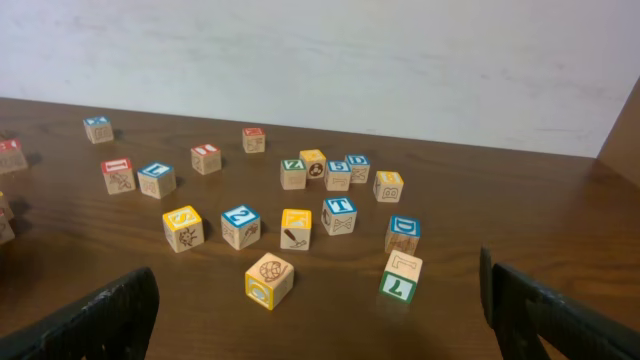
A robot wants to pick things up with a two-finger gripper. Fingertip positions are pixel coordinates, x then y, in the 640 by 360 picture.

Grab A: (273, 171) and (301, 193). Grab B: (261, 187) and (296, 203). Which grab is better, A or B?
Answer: A

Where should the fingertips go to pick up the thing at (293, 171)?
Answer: [[276, 174], [311, 185]]

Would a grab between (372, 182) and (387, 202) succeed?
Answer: Yes

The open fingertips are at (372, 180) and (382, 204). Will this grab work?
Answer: Yes

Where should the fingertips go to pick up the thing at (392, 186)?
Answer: [[359, 193], [412, 191]]

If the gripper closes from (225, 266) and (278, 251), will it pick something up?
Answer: No

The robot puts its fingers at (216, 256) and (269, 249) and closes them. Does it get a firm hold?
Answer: No

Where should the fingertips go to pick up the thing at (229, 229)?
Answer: [[215, 234], [265, 230]]

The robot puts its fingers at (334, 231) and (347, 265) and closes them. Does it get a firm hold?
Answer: No

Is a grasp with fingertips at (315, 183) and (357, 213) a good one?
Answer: No

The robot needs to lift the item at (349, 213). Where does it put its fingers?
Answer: [[316, 225], [358, 219]]

